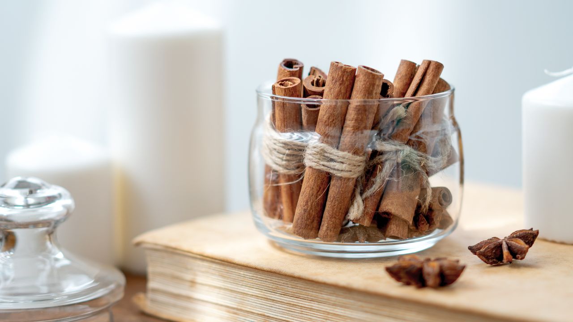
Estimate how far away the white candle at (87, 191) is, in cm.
80.6
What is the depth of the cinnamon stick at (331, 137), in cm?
69.3
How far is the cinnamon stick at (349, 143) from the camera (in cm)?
68.6
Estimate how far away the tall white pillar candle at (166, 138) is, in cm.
81.7
